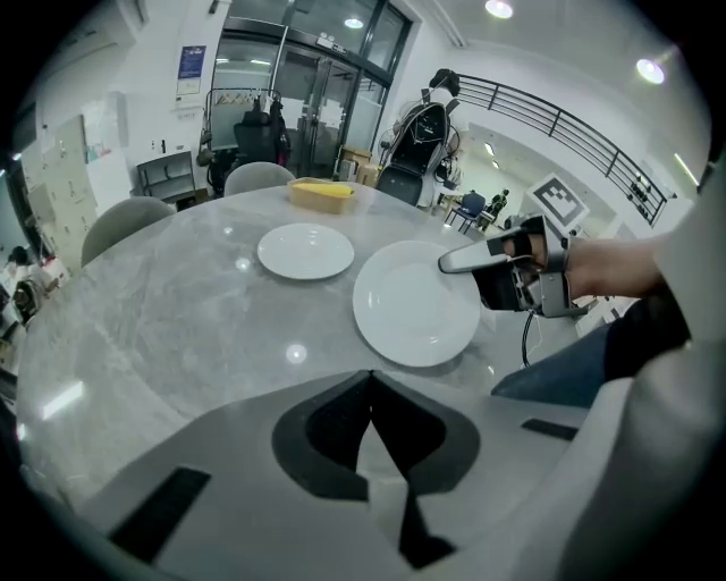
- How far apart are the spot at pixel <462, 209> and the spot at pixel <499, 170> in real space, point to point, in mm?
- approximately 2412 mm
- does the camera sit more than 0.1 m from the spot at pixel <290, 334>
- yes
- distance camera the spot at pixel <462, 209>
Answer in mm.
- approximately 2750 mm
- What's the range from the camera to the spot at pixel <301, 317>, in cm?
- approximately 19.1 cm
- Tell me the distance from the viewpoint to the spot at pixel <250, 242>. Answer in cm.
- approximately 25.6 cm
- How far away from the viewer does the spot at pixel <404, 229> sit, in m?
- approximately 0.446 m
